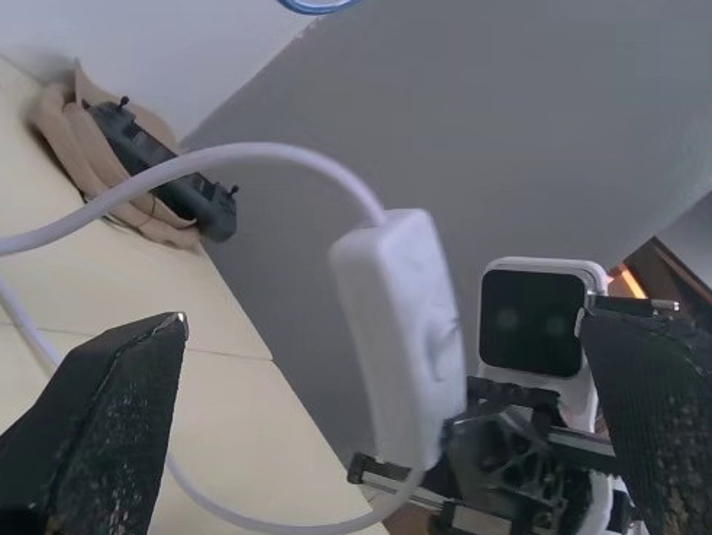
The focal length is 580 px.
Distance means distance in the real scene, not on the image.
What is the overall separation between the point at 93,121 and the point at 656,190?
73.9 cm

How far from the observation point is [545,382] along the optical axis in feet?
0.71

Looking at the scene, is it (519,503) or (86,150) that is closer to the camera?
(519,503)

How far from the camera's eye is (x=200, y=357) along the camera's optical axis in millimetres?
518

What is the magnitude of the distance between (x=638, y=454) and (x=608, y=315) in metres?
0.02

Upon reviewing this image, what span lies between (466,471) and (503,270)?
0.303ft

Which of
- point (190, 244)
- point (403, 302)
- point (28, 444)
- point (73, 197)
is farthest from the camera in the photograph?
point (190, 244)

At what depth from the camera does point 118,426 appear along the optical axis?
7.0 cm

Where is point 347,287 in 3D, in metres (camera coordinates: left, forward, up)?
(0.002, 0.113, -0.004)

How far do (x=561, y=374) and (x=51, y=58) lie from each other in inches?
25.62

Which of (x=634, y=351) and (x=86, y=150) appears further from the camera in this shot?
(x=86, y=150)

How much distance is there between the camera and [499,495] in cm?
17.0

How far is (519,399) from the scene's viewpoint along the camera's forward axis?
19.6 cm

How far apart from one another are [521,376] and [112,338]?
18.0cm

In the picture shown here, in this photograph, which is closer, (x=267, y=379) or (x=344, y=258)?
(x=344, y=258)

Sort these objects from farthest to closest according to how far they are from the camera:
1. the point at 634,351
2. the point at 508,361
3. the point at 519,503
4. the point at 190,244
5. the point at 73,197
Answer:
the point at 190,244, the point at 73,197, the point at 508,361, the point at 519,503, the point at 634,351

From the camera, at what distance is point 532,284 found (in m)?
0.22

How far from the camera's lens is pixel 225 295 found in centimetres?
68.6

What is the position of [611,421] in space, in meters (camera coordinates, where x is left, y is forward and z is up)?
(-0.041, 0.093, -0.025)

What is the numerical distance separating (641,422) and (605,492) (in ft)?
0.43

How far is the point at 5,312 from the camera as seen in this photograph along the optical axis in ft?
1.09

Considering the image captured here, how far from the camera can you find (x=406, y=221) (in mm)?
119

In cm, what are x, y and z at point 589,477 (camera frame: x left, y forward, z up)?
(-7.6, 18.8, -6.9)
